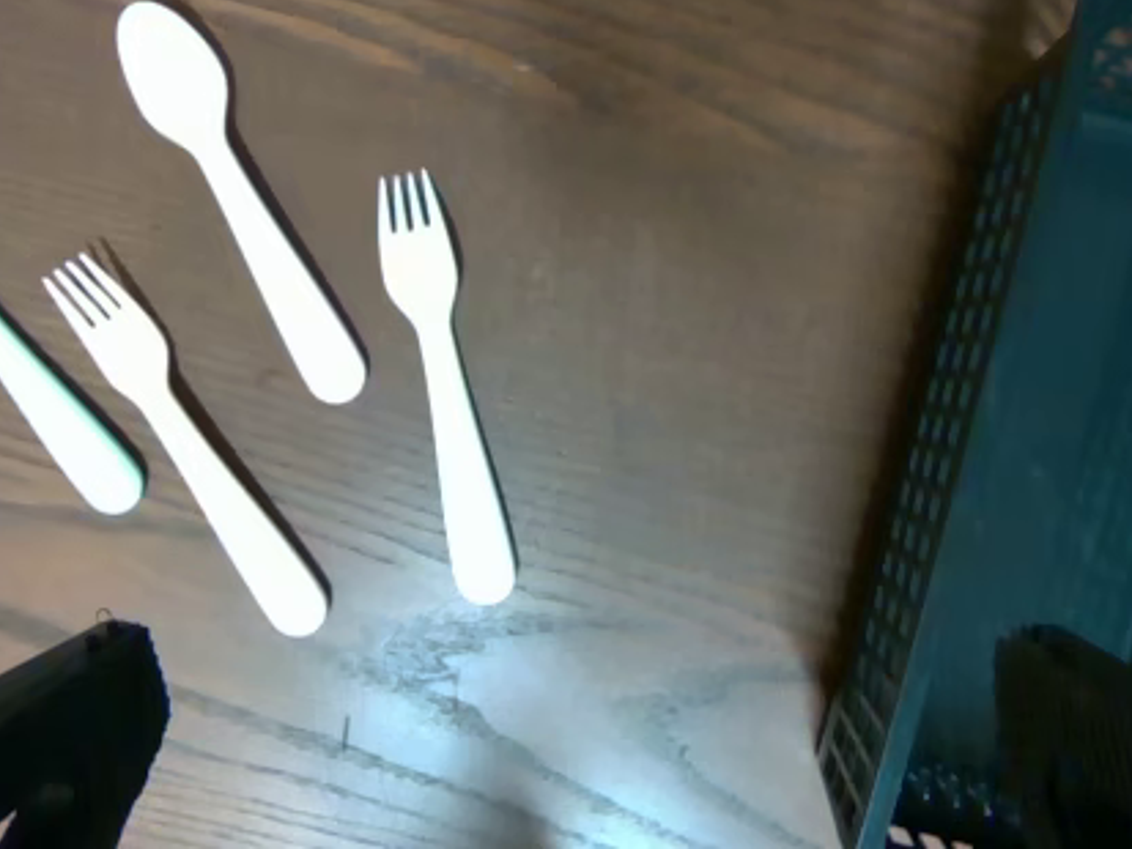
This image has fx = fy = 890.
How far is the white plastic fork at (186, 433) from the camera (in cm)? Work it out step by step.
Actual size ~ 16.4 cm
Endpoints: (70, 260), (316, 625)
Size in the image = sqrt((316 - 70)**2 + (625 - 260)**2) = 440 px
Depth = focal length * actual size / size in the image = 890 * 16.4 / 440 = 33.2 cm
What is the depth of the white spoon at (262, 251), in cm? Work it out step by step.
Actual size ~ 16.1 cm
Endpoints: (139, 4), (337, 400)
Size in the image = sqrt((337 - 139)**2 + (400 - 4)**2) = 443 px
Depth = focal length * actual size / size in the image = 890 * 16.1 / 443 = 32.3 cm
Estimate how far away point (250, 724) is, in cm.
33.3
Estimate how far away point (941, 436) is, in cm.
28.6
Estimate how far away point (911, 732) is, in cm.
24.7
